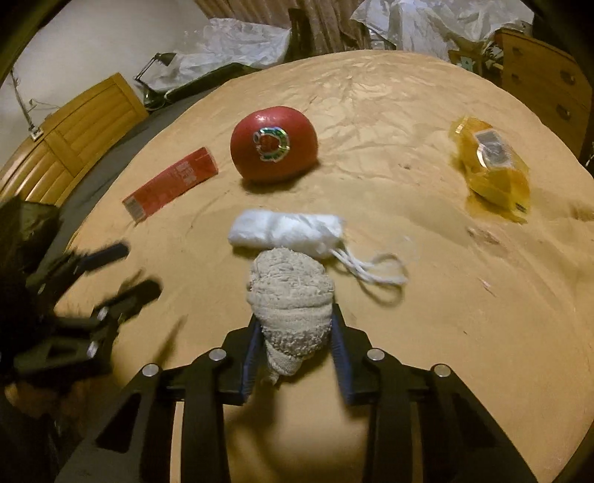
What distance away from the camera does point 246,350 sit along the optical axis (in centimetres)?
8.3

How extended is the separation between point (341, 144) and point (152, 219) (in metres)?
0.253

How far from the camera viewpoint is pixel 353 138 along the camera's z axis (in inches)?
9.37

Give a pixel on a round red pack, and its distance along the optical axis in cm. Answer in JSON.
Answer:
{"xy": [274, 143], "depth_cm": 16.4}

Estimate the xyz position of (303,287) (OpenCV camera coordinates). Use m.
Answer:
(0.003, 0.017, 0.108)

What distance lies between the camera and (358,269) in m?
0.133

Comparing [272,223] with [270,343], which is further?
[272,223]

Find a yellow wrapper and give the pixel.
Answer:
(490, 164)

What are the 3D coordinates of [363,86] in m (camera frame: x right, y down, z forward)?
(0.140, -0.350, 0.371)

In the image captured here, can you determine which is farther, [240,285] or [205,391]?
[240,285]

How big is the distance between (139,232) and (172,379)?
0.830 feet

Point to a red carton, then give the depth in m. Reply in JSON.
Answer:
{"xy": [171, 184], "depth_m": 0.232}

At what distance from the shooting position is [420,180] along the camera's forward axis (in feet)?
0.563

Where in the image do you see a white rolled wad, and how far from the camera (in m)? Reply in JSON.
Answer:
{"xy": [286, 232], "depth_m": 0.139}

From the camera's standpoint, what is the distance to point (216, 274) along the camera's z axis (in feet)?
0.555

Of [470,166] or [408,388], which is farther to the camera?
[470,166]

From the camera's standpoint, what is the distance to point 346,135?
245 millimetres

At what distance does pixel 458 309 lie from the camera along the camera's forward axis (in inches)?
4.20

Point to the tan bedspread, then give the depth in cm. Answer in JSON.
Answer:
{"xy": [427, 316], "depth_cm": 11.1}

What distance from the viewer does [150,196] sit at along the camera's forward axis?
22.9 cm

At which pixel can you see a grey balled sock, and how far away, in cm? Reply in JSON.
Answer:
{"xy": [291, 297], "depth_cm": 10.4}

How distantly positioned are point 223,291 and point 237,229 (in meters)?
0.046

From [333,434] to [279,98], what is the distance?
0.561 m
